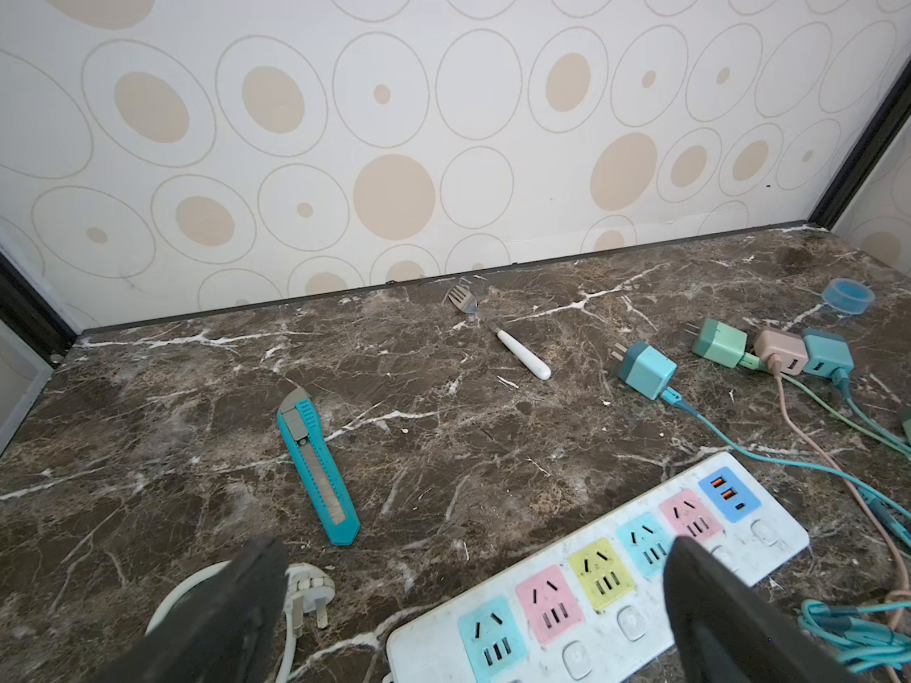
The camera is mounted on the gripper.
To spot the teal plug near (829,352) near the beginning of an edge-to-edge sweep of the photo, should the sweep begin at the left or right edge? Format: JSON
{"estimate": "right"}
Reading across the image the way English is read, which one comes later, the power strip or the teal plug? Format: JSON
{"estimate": "the teal plug"}
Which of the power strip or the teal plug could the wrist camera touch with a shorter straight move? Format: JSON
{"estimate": "the power strip"}
